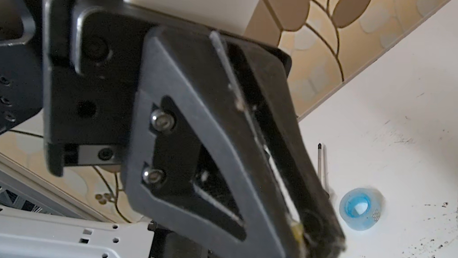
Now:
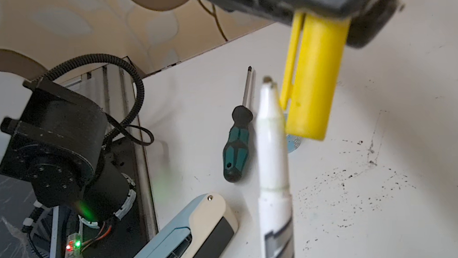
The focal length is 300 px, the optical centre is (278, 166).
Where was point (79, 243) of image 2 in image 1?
out of view
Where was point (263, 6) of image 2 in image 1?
moved
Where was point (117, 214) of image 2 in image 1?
out of view
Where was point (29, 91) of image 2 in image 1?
[152, 233]
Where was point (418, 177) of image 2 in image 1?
out of view
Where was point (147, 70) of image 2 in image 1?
hidden
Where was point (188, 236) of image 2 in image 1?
out of view
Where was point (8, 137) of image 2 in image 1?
out of view
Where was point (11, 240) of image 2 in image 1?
out of view
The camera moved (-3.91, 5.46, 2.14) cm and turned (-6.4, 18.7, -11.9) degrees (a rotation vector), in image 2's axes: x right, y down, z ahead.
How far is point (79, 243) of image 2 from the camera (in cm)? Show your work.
In image 1: out of view, so can't triangulate
Depth by eye ~ 34.0 cm
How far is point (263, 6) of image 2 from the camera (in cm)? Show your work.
In image 1: it moved, so can't triangulate
Depth by eye ~ 9.2 cm
